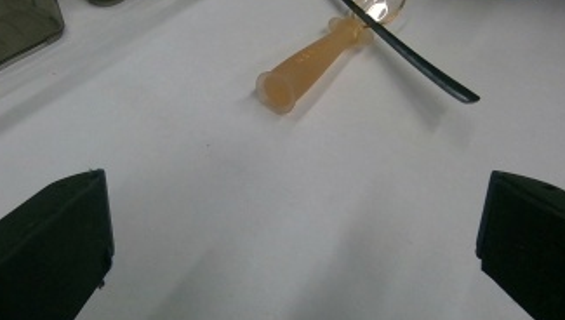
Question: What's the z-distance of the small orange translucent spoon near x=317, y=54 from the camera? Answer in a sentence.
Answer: The small orange translucent spoon near x=317, y=54 has a depth from the camera of 18.9 cm.

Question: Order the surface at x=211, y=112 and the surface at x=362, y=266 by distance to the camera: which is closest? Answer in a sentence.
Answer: In the depth comparison of the surface at x=211, y=112 and the surface at x=362, y=266, the closer one is the surface at x=362, y=266.

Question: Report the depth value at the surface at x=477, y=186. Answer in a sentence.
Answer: The distance between the lens and the surface at x=477, y=186 is 17.2 cm.

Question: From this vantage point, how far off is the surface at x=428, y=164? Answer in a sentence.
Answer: The camera depth at the surface at x=428, y=164 is 17.4 cm.

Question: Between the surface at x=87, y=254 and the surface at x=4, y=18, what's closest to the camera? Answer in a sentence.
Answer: Between the surface at x=87, y=254 and the surface at x=4, y=18, the one more in the foreground is the surface at x=87, y=254.

